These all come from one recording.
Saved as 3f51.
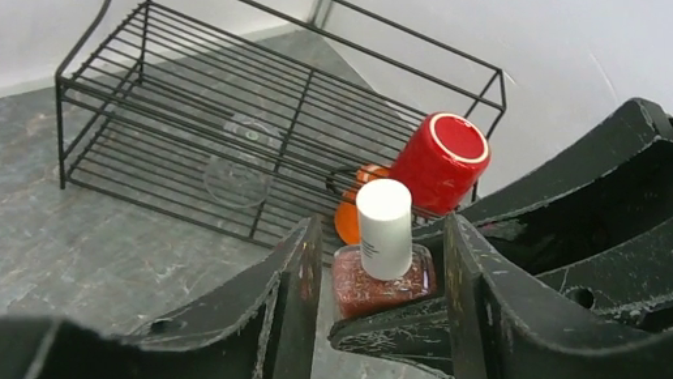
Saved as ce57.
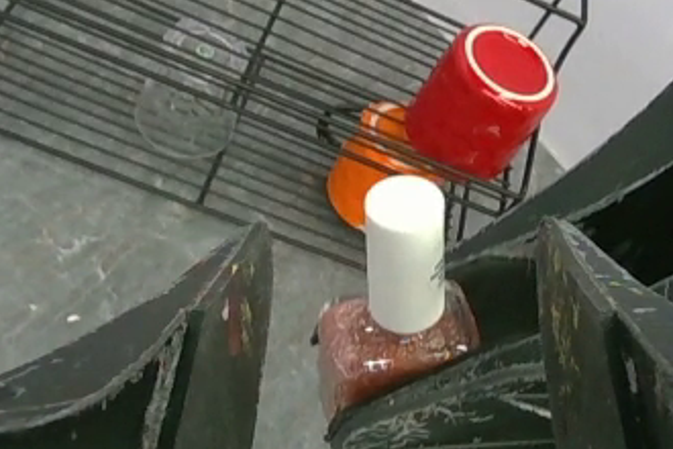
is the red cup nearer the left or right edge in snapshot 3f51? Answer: Right
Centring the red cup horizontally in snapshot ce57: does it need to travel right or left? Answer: Left
